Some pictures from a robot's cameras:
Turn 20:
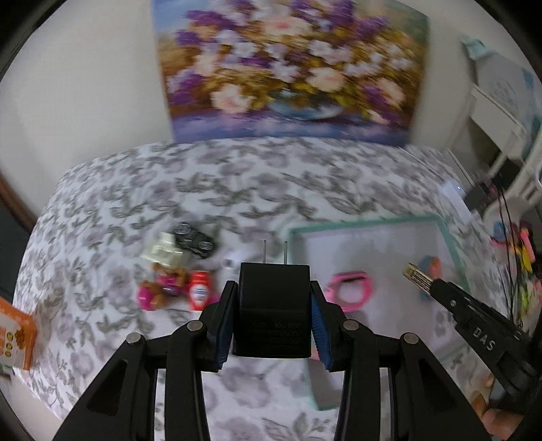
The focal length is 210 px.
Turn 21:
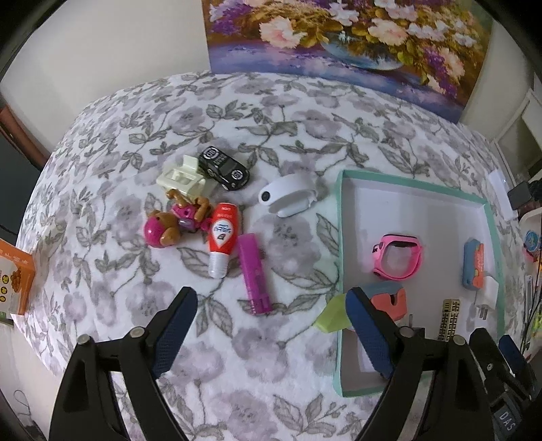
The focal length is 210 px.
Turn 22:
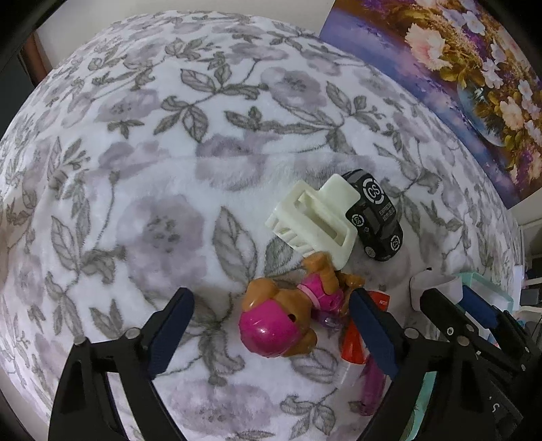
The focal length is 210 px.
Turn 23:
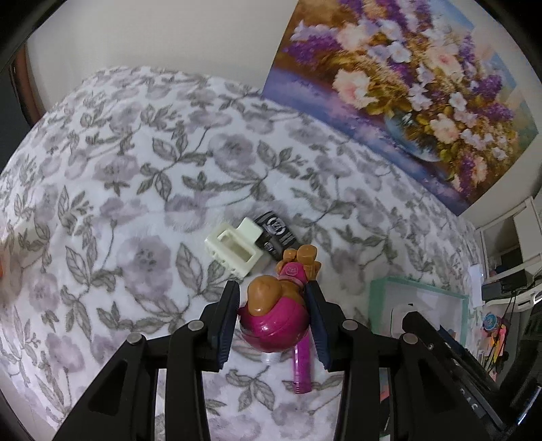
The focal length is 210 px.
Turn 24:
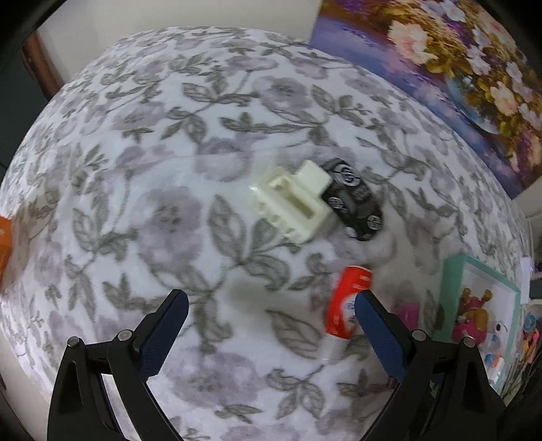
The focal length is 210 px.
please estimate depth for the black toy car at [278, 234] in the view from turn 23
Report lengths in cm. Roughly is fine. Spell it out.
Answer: Twenty-one centimetres.
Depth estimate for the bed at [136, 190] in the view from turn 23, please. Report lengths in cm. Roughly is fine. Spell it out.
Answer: Twenty-one centimetres.
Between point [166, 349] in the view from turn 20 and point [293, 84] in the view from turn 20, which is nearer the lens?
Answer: Point [166, 349] in the view from turn 20.
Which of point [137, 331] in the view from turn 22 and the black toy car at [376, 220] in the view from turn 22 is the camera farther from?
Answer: The black toy car at [376, 220] in the view from turn 22.
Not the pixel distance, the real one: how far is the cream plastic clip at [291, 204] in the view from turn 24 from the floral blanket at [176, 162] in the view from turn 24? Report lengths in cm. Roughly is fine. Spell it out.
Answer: Ten centimetres.
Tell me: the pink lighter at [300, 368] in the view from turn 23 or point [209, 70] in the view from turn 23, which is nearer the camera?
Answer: The pink lighter at [300, 368] in the view from turn 23.
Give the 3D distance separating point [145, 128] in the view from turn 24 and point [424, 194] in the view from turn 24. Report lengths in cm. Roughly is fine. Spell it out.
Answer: Thirty-one centimetres.
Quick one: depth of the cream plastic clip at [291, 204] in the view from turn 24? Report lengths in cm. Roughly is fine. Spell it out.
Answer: Fourteen centimetres.
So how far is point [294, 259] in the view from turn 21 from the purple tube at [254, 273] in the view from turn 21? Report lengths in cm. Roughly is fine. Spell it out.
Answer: Four centimetres.
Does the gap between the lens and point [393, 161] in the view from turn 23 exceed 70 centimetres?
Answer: No.
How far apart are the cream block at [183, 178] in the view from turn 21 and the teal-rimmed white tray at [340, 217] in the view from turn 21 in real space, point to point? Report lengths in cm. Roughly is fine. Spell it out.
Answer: Eighteen centimetres.
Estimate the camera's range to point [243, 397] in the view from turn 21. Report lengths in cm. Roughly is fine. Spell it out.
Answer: Sixteen centimetres.
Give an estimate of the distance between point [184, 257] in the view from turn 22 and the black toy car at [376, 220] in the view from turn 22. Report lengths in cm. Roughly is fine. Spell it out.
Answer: Thirteen centimetres.
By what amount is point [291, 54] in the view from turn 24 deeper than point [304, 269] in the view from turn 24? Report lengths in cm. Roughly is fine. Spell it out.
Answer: Seven centimetres.
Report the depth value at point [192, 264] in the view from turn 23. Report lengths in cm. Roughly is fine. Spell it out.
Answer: Twenty centimetres.
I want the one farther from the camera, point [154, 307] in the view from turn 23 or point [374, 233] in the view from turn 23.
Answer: Point [374, 233] in the view from turn 23.
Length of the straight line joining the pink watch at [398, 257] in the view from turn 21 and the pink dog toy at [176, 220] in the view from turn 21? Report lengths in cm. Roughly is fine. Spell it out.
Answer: Twenty-five centimetres.
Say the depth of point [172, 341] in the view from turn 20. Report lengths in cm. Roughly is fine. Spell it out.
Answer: Six centimetres.
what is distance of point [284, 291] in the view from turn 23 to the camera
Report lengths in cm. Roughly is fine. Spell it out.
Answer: Ten centimetres.
